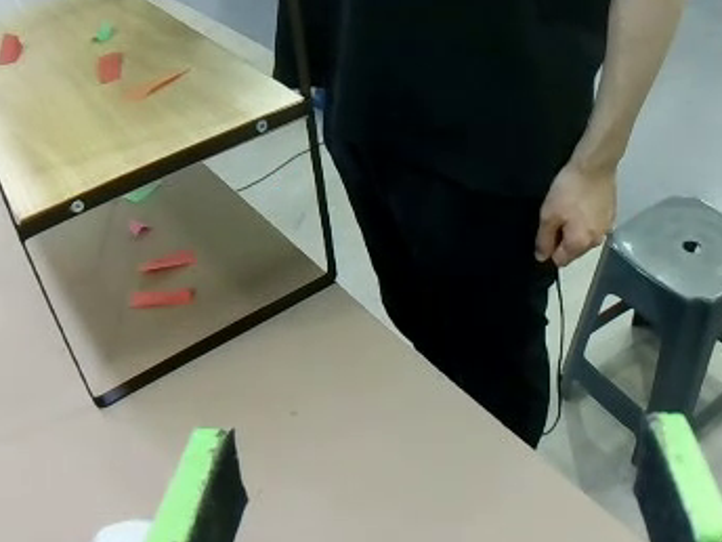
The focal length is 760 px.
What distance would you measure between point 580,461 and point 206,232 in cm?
96.6

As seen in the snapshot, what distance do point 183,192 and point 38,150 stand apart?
244mm

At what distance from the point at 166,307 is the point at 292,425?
0.537 ft

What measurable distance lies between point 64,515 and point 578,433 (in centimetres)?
114.6

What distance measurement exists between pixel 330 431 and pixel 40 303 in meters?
0.288

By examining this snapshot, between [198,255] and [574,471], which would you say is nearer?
[198,255]

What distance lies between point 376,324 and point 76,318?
24.4 cm

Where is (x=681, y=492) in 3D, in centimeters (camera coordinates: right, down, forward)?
(4.9, 3.5, 10.6)

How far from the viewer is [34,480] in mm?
467

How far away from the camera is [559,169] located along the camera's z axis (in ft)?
2.118

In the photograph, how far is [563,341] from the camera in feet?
5.160

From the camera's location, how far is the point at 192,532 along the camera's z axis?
0.111m

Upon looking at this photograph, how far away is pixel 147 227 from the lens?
67.5 cm

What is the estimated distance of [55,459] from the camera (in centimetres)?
48.0

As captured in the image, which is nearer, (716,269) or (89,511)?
(89,511)

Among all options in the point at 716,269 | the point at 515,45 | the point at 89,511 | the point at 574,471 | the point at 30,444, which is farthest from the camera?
the point at 574,471

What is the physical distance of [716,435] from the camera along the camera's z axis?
52.74 inches

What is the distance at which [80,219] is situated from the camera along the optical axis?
691mm

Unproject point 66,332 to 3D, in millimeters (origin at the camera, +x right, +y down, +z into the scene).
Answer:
(-236, 52, 574)

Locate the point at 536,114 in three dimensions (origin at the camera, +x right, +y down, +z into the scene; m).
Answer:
(0.144, -0.128, 0.602)

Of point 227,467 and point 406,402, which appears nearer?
point 227,467

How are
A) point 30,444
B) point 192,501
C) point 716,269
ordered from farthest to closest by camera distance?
point 716,269 → point 30,444 → point 192,501

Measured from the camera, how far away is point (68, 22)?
658 millimetres
